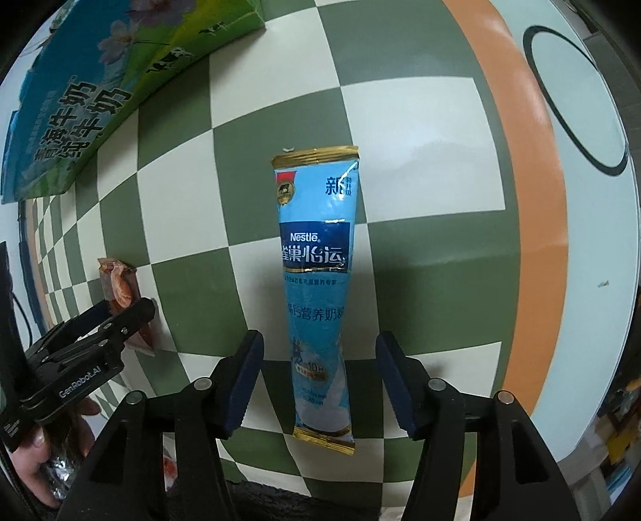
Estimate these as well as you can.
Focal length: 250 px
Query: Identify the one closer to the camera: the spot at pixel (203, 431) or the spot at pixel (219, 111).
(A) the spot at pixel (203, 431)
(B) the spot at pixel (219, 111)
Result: A
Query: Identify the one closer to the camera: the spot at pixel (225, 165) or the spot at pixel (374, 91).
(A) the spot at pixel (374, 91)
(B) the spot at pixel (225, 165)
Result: A
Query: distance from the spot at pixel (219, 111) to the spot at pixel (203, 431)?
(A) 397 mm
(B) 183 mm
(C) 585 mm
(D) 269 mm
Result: B
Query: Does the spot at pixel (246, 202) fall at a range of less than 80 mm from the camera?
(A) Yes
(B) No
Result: B
